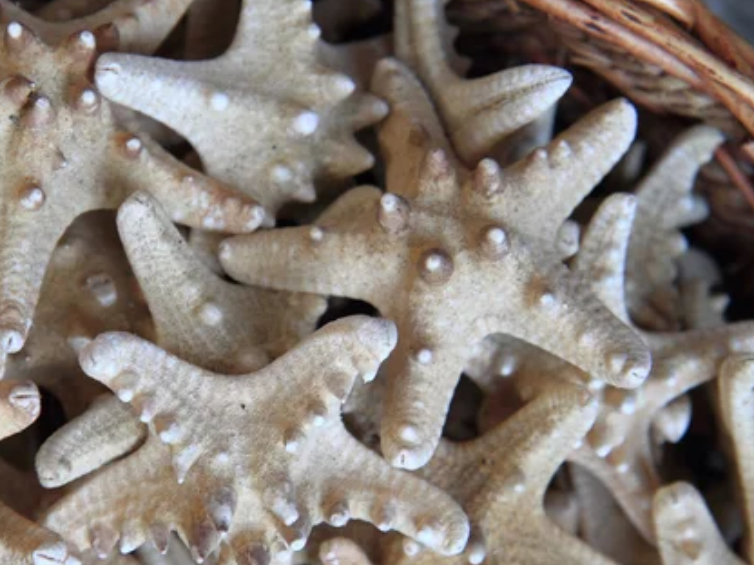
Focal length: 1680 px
[request] camera to the starfish at (x=455, y=259) distance pls
Tell me briefly.
[reply] It's 311 mm away.
[request] Estimate the real-world distance between point (x=475, y=303) and the starfish at (x=455, y=259). Tell me briefly.
[reply] Estimated: 9 mm.
[request] At what distance from the camera does point (x=178, y=181) appear? Tell me briefly.
[reply] Somewhere near 315 mm.
[request] I want to know how far point (x=720, y=62) is from the camera. Tell me briefly.
[reply] The camera is 331 mm from point (x=720, y=62).
[request] what depth is point (x=475, y=303) at
Tell me briefly.
[reply] About 313 mm from the camera.
[request] Distance, point (x=720, y=62) to point (x=178, y=181)? Tell me briefly.
[reply] About 108 mm apart.
[request] Tell me the distance from the camera to point (x=251, y=440). Tell me briefly.
[reply] 305 mm.
